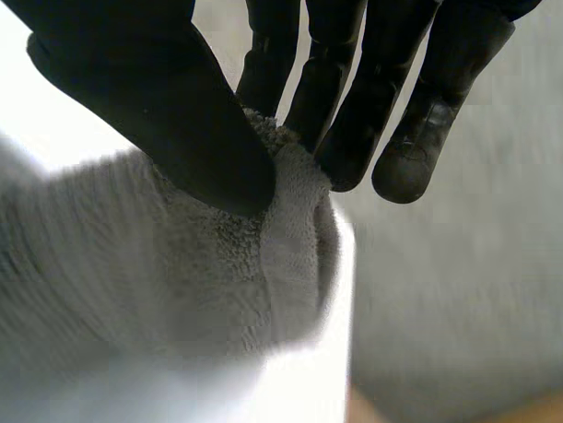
Prompt: Tell me how far into the scene point (199, 7) sits, measured from the camera. (Unit: cm) Roughly is fine.
Response: 59

Prompt: Depth-wise, how much farther is point (550, 314) than point (551, 16), in cm? Roughly is fine.
Response: 19

Prompt: Tell me the distance between the camera and point (427, 393). (Unit: cm) Roughly is fine.
Response: 84

Prompt: Compute the depth of point (421, 303) in camera coordinates. (Unit: cm) Roughly is fine.
Response: 74

Prompt: Estimate how far from the lens point (551, 223) is. (Unit: cm) Roughly is fine.
Response: 62

Prompt: Depth estimate for point (553, 117), please. (Unit: cm) Roughly is fine.
Response: 55

Prompt: Calculate the distance from point (551, 16) to point (427, 393). (Unit: cm) Roughly is fine.
Response: 77

